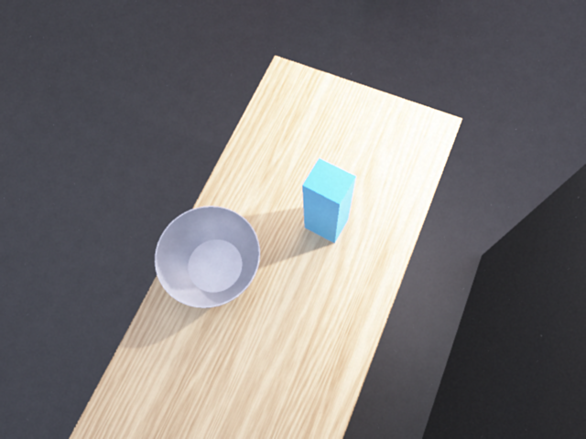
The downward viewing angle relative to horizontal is 70 degrees.
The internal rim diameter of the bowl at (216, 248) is 21.5 cm.
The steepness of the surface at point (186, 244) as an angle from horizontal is 52 degrees.
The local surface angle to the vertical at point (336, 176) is 90 degrees.
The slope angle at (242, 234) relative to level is 58 degrees.
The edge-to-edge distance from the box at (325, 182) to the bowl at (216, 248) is 10.9 cm.
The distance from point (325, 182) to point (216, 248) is 34.1 cm.
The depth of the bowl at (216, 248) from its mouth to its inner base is 8.5 cm.
